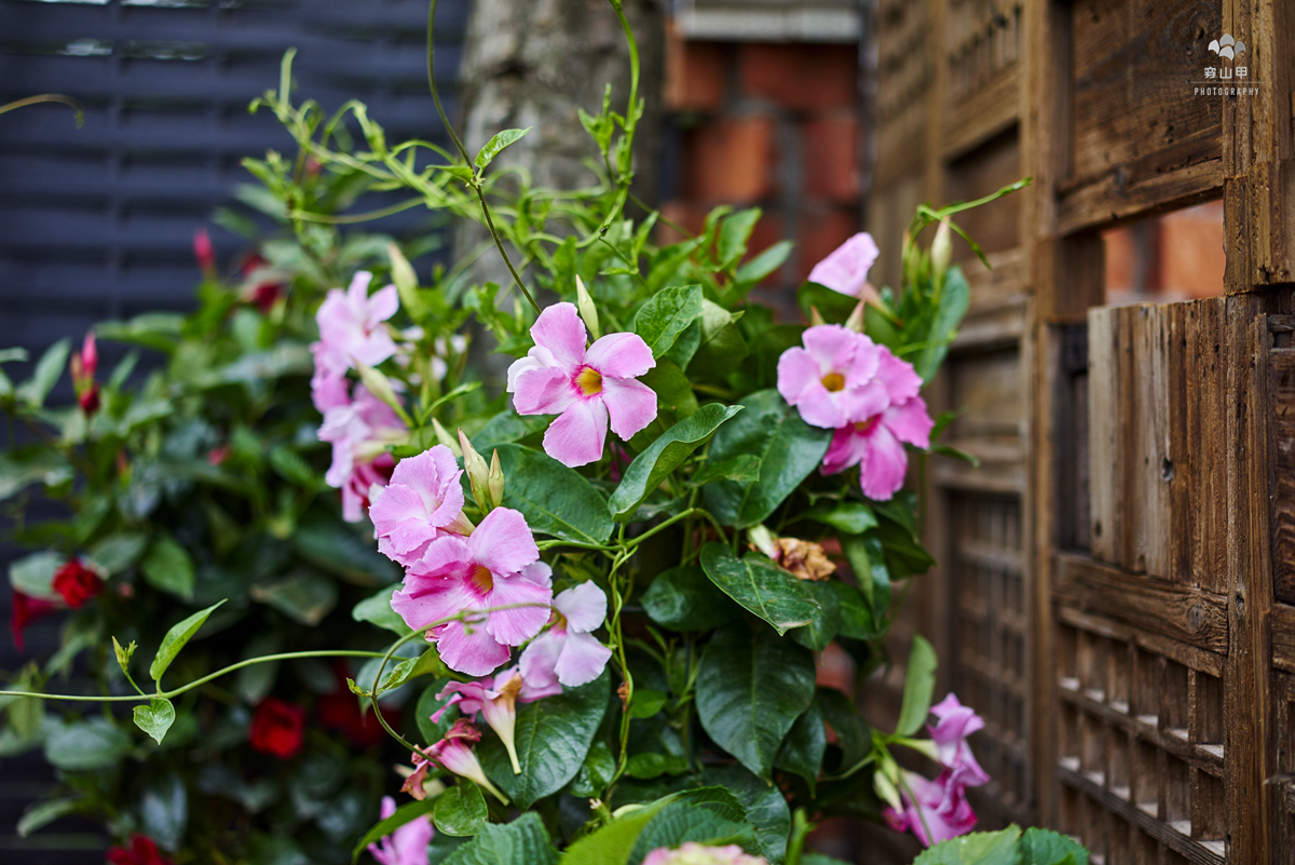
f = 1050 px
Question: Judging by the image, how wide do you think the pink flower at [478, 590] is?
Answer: 0.067m

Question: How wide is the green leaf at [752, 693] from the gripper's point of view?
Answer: 0.058m

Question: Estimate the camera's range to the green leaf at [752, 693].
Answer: 0.522m

